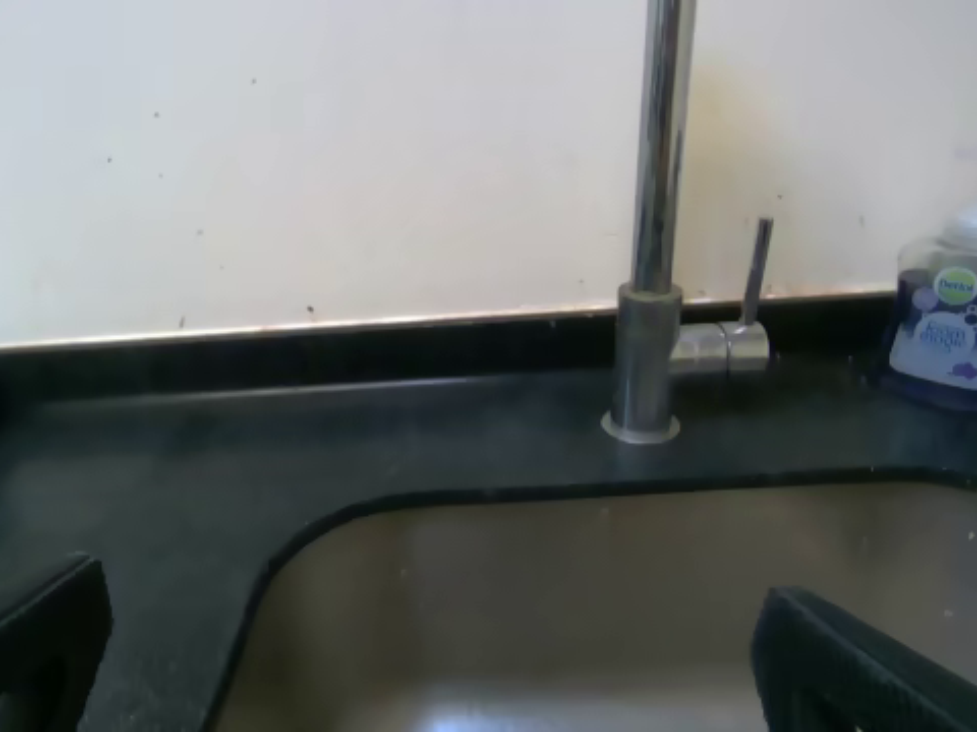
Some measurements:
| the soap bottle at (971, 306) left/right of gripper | right |
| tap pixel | (660, 224) |
